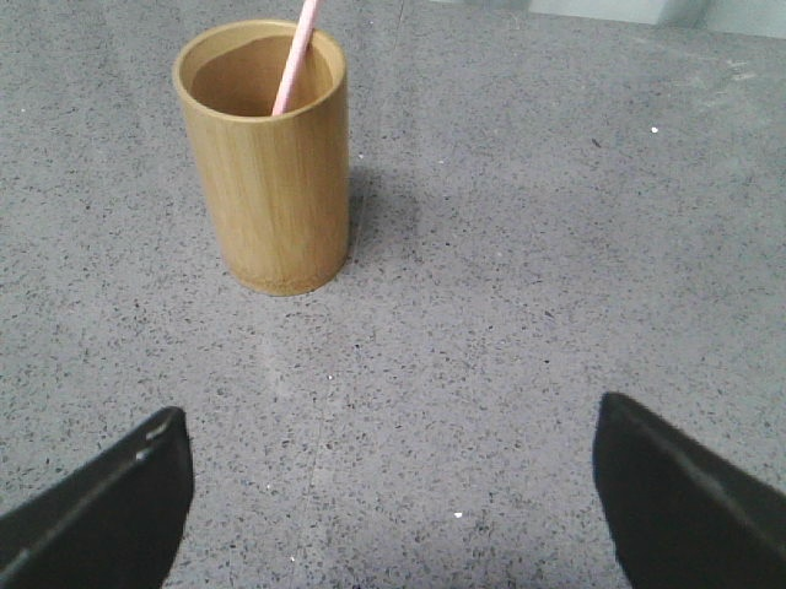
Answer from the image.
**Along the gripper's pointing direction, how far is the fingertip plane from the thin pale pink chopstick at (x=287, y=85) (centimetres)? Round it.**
Roughly 22 centimetres.

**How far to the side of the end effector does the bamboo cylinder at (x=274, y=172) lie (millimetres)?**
Left: 57 millimetres.

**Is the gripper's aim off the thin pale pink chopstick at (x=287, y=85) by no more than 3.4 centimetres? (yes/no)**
No.

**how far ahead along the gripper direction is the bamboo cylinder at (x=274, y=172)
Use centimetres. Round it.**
Roughly 18 centimetres.

